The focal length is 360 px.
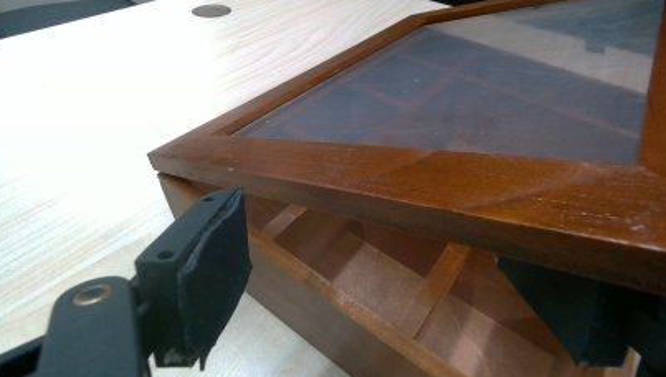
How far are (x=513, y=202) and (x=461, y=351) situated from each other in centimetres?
12.4

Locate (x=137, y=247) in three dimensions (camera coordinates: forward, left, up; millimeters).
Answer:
(201, 109, -33)

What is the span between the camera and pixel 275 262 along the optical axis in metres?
0.136

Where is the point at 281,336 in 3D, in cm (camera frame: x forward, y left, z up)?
(16.7, 2.4, -6.9)

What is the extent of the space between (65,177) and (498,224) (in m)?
0.270

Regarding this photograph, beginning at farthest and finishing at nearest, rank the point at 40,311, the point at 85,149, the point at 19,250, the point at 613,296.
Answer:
1. the point at 85,149
2. the point at 19,250
3. the point at 40,311
4. the point at 613,296

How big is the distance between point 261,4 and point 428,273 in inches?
17.78

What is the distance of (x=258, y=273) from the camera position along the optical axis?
0.154m

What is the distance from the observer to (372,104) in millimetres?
194

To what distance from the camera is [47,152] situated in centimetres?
25.3

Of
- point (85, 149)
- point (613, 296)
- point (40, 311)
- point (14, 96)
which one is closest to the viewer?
point (613, 296)

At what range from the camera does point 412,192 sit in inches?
3.03

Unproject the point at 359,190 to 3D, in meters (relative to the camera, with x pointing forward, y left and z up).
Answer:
(0.083, -0.006, -0.001)

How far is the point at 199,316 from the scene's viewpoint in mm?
73

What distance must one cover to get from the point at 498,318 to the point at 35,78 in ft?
1.362

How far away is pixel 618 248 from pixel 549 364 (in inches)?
5.42

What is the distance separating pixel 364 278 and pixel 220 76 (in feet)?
0.817

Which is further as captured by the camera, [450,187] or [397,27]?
[397,27]

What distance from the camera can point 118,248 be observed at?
0.654 ft

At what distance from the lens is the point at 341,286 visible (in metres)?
0.185

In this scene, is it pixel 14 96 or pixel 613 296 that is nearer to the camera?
pixel 613 296

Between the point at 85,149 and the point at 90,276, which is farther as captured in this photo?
the point at 85,149

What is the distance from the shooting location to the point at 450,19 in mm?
322
